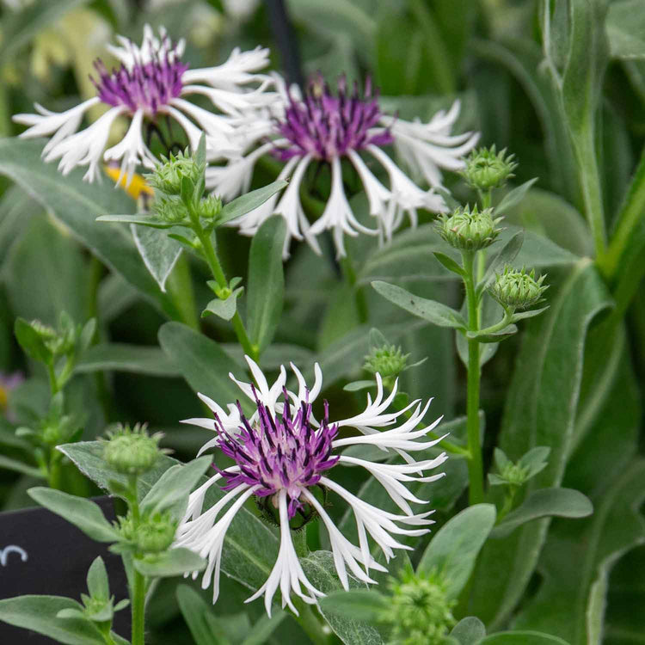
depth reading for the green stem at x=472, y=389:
28.6 centimetres
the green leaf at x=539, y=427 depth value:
34.6 centimetres
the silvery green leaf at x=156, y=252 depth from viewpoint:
31.7 centimetres
